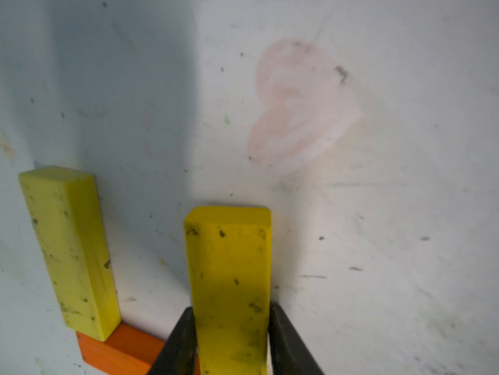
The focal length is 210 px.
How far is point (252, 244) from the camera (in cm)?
6.7
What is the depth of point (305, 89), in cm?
6.3
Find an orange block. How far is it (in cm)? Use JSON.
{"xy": [125, 355], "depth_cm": 11.7}
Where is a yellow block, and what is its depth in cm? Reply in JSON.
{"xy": [59, 190], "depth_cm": 8.8}
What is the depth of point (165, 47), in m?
0.071
